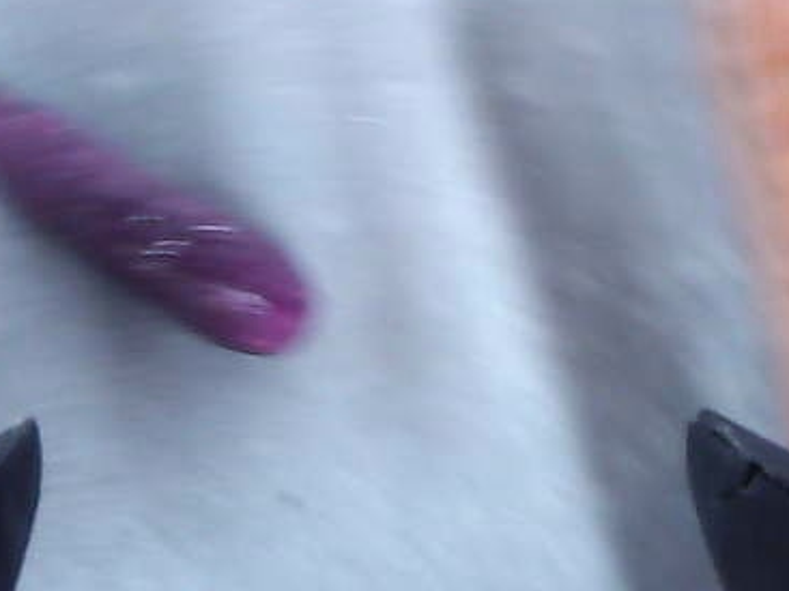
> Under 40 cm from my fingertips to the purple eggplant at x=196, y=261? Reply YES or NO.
YES
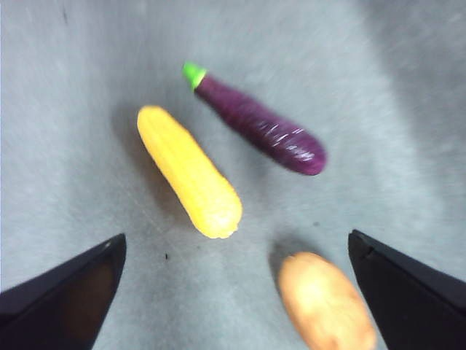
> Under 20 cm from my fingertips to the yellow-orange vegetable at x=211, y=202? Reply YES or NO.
YES
